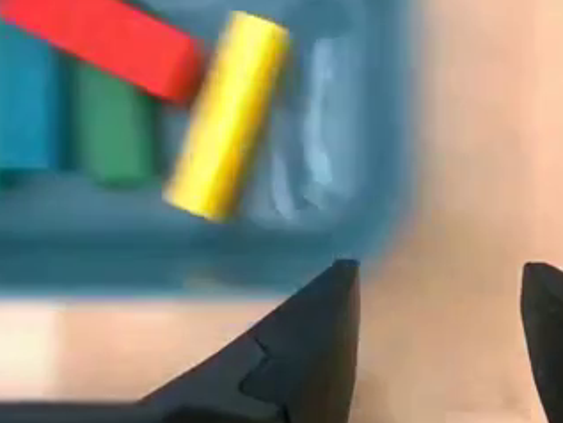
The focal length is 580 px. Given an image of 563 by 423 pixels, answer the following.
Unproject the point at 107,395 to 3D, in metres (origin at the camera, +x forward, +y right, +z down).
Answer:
(0.248, -0.067, 0.073)

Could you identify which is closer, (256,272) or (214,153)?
(214,153)

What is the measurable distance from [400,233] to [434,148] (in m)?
0.037

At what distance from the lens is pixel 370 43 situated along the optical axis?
226 mm

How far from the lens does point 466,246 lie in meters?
0.222

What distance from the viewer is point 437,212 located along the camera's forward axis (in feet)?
0.737

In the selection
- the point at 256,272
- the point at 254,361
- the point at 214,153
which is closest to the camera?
the point at 254,361

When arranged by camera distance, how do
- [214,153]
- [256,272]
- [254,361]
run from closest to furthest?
[254,361], [214,153], [256,272]

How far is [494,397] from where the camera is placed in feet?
0.718

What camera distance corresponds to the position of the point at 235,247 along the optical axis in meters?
0.236

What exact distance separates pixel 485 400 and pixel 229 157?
0.449 ft

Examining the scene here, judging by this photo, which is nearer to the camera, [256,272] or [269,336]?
[269,336]

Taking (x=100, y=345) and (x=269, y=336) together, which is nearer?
(x=269, y=336)

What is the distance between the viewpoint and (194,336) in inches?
9.53

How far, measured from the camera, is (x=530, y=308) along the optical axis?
3.92 inches

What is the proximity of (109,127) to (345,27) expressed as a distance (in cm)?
10.0

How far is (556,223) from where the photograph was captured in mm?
216

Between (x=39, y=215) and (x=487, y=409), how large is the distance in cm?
19.5

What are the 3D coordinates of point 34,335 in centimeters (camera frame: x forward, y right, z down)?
(25.4, -9.6, 4.9)

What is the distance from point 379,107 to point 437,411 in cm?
12.2

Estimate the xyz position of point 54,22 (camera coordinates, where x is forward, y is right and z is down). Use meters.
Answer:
(0.225, -0.080, -0.069)

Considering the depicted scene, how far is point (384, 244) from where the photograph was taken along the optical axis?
0.748 feet
